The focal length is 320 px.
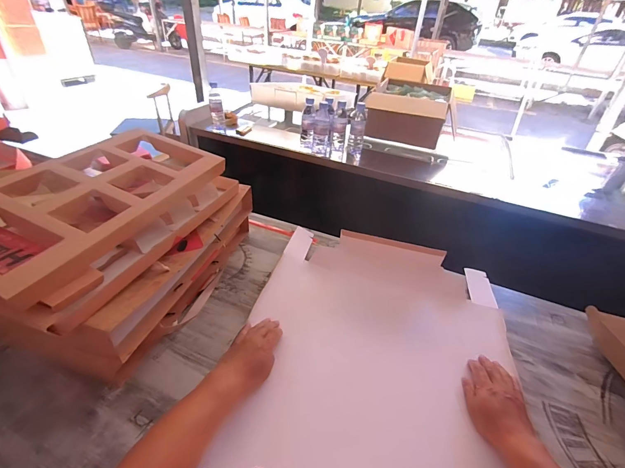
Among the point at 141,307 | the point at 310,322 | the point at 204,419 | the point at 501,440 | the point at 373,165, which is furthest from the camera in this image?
the point at 373,165

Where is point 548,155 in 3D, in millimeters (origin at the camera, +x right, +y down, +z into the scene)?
(1379, -460, 1855)

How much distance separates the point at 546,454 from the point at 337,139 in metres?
1.066

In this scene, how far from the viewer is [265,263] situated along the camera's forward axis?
2.739 ft

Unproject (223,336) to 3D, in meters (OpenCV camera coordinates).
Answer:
(-0.181, 0.209, 0.645)

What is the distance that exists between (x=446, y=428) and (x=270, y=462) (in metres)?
0.336

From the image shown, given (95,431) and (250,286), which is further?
(250,286)

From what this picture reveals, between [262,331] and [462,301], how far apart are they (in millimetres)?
478

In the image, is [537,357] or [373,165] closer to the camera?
[537,357]

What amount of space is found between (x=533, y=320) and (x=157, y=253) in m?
0.824

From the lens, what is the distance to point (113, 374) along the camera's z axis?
54.3 centimetres

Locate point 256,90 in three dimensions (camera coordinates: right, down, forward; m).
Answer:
(-0.303, -0.780, 1.721)

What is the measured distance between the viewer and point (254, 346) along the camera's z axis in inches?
22.08

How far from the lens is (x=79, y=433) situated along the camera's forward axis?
1.594 ft

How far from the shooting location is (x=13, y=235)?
51.9 centimetres

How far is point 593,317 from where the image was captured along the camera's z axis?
682mm

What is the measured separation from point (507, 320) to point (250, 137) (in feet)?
3.679

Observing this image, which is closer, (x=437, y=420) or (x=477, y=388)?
(x=477, y=388)

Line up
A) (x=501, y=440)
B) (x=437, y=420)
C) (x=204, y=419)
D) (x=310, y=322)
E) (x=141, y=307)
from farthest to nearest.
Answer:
1. (x=310, y=322)
2. (x=437, y=420)
3. (x=141, y=307)
4. (x=501, y=440)
5. (x=204, y=419)

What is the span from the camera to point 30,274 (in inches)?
16.86

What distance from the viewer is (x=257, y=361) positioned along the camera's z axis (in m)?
0.536

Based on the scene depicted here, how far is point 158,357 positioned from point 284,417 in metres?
0.258

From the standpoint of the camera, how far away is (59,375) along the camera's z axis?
552mm
